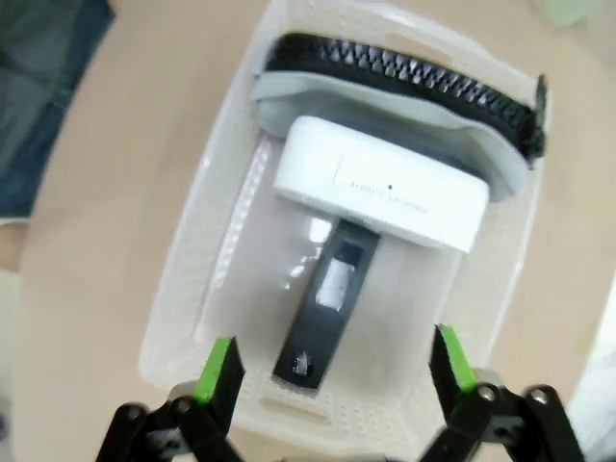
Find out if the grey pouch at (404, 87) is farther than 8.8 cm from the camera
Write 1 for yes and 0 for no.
1
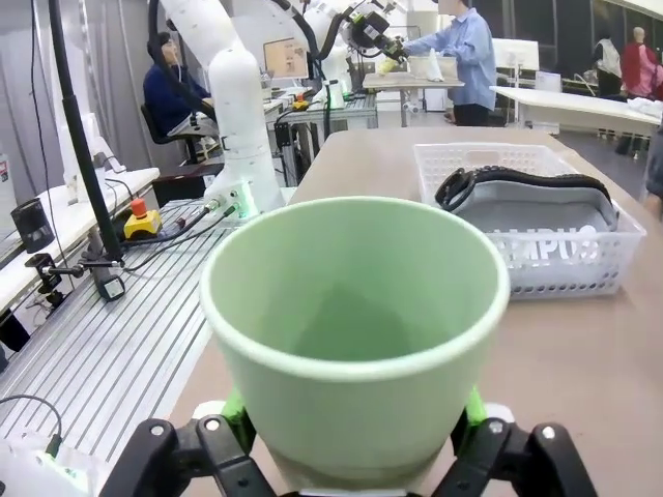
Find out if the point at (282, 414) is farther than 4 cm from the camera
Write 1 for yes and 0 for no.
1
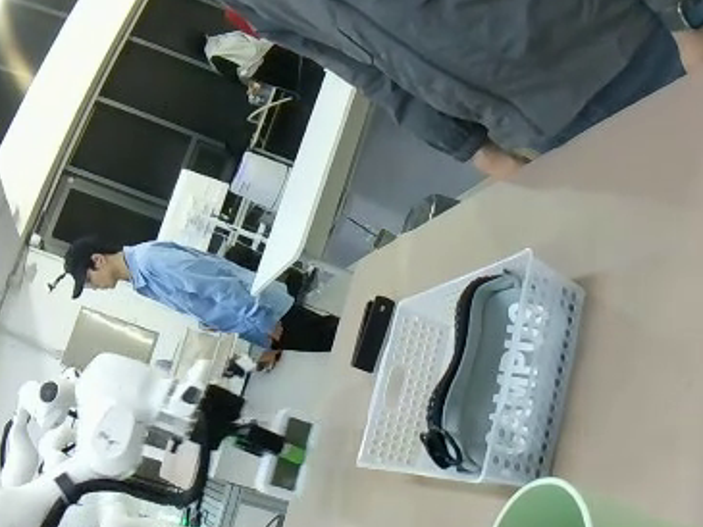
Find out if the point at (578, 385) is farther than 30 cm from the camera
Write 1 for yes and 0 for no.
1
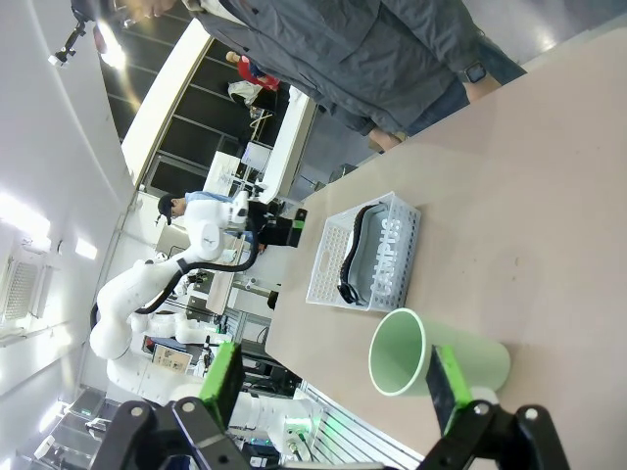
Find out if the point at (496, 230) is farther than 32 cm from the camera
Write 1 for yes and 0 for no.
1
